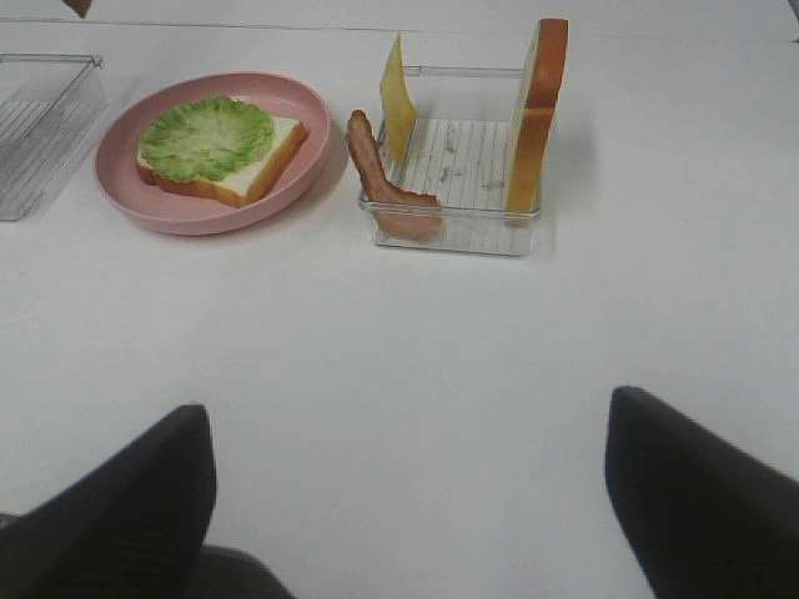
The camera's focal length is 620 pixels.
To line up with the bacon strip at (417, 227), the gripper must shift right.
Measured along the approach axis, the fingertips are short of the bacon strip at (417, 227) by 34.7 cm.
